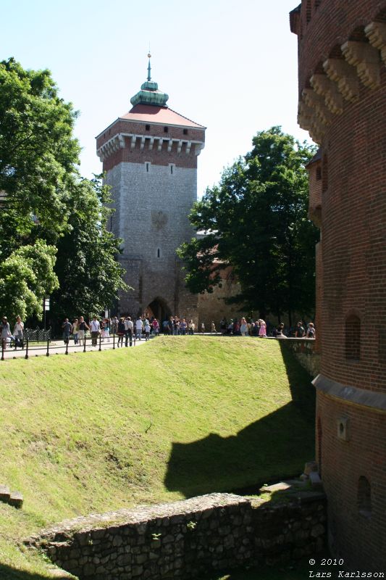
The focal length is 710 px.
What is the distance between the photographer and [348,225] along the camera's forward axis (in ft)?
43.8

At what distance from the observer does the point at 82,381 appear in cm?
2311

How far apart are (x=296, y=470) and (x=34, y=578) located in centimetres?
1346

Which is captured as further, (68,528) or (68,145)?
(68,145)

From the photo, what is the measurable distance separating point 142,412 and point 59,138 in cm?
1136

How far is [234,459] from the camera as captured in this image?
22641mm

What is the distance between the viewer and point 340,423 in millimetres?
13281

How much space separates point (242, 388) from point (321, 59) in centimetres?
1833

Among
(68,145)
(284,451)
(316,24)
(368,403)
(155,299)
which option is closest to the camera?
(368,403)

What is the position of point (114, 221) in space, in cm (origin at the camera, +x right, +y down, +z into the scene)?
(-598, -519, 5394)

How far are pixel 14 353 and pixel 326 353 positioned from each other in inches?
476

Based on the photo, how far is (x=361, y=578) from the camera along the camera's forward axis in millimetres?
12188

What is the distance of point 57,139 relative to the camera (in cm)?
2777

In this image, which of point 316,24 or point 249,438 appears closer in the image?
point 316,24

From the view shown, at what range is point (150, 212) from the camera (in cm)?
5319

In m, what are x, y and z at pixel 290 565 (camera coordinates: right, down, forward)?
(1.90, 5.36, 13.84)

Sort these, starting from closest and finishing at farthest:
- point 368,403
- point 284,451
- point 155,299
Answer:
point 368,403 → point 284,451 → point 155,299

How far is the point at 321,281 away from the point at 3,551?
11.8 meters

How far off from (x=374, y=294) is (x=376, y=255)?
2.20 ft

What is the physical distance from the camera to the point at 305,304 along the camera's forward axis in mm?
43500

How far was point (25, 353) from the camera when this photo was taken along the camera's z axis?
23.4 m

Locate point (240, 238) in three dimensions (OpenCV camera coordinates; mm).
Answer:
(2800, -2991, 41688)
